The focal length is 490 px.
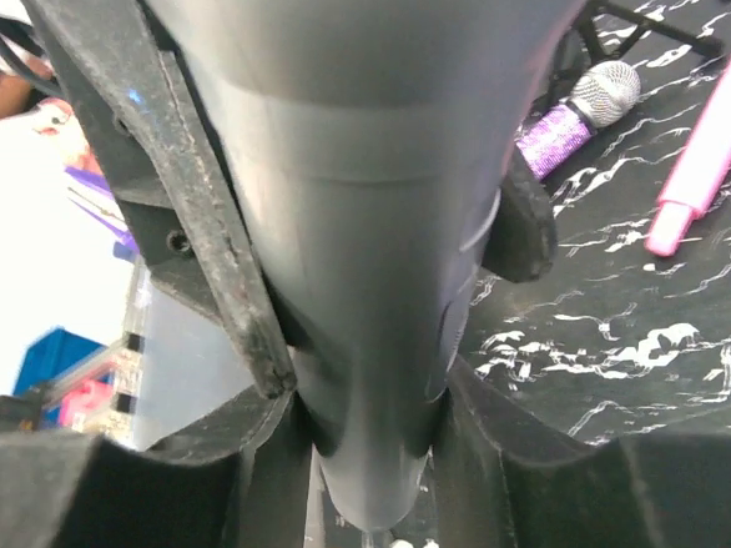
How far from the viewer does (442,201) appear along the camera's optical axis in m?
0.061

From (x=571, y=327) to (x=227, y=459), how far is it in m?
0.378

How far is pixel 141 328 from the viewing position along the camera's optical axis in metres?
0.865

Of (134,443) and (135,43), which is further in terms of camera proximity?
(134,443)

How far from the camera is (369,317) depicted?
7.5 centimetres

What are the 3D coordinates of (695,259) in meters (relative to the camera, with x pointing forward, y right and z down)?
(0.352, 0.244, -0.011)

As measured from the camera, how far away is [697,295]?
341mm

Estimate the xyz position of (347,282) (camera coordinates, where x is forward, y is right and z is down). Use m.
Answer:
(0.069, -0.003, 0.001)

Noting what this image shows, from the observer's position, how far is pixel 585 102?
1.374 feet

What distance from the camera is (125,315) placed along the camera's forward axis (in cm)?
93.0

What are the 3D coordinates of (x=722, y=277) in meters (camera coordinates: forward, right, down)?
(0.336, 0.253, 0.003)

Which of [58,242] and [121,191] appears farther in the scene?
[58,242]

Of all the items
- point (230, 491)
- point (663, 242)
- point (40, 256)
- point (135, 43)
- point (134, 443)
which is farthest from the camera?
point (40, 256)

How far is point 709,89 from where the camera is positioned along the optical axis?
398 millimetres

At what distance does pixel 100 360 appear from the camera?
0.890m

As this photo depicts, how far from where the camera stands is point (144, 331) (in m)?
0.857

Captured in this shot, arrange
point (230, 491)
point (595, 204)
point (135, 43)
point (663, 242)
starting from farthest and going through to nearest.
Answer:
1. point (595, 204)
2. point (663, 242)
3. point (135, 43)
4. point (230, 491)

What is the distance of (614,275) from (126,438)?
721 mm

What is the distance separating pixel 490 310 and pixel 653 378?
0.474 ft

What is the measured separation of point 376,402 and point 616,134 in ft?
1.426

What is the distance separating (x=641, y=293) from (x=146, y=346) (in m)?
0.752

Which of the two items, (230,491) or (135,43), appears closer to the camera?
(230,491)

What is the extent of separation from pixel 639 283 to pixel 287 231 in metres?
0.378
